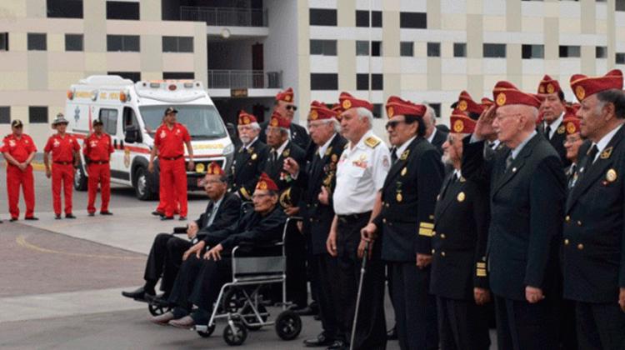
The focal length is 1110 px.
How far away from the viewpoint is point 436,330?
8.09 m

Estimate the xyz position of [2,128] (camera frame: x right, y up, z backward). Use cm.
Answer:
(-1610, 240, -5747)

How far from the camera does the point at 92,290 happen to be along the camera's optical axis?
13070 mm

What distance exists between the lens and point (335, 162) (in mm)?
9664

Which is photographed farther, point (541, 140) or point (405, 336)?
point (405, 336)

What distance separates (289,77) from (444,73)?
10.6 m

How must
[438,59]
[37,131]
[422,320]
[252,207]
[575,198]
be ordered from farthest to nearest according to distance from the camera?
[438,59] > [37,131] > [252,207] > [422,320] > [575,198]

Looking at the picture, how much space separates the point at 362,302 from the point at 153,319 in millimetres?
2662

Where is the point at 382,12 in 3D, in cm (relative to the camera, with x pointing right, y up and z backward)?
(419, 980, -6669)

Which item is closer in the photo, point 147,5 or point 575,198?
point 575,198

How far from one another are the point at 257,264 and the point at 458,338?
3264mm

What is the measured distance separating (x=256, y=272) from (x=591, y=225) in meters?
4.60

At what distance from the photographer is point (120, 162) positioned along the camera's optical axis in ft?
84.5

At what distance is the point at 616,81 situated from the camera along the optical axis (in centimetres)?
614

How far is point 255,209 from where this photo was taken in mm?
10453

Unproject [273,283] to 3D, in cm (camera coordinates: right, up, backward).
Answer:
(-36, -102, -1041)

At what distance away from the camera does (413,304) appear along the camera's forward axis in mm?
8062

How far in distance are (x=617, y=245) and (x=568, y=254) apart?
0.30m

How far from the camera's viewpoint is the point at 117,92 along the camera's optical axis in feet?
85.6

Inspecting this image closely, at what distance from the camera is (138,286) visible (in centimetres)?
1323

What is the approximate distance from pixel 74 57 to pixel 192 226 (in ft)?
164

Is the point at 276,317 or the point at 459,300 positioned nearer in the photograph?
the point at 459,300

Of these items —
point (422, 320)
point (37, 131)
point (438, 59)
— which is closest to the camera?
point (422, 320)
